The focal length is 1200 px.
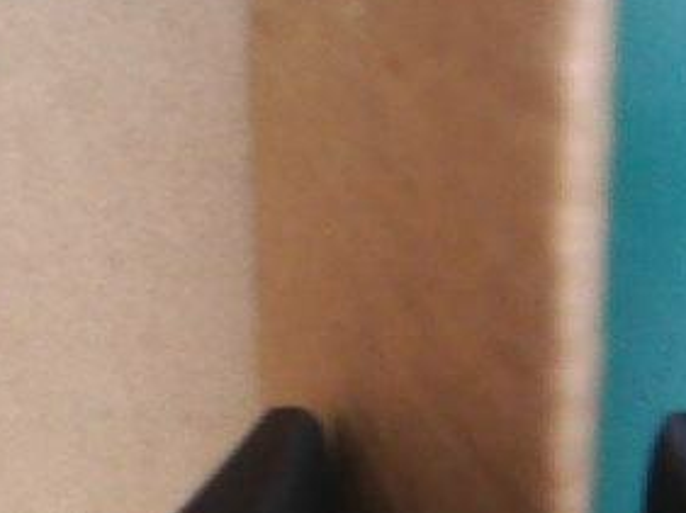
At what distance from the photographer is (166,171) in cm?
18.6

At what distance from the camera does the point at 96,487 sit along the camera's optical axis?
8.12 inches

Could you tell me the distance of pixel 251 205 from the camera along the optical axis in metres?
0.181

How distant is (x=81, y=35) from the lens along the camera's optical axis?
0.592ft

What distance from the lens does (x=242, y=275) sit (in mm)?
186

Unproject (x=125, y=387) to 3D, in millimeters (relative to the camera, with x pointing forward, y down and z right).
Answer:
(199, 21, -34)

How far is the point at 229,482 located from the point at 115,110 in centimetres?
9.4

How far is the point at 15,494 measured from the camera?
210 millimetres

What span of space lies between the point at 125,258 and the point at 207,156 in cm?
2.2

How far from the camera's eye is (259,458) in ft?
0.353

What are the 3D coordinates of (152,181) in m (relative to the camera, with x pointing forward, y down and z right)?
(0.187, -0.012, -0.029)

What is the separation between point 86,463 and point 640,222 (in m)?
0.099

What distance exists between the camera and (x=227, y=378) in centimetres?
19.4

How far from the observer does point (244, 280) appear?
0.612ft

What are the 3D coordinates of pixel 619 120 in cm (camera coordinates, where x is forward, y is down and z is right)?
(16.9, -2.0, 4.0)
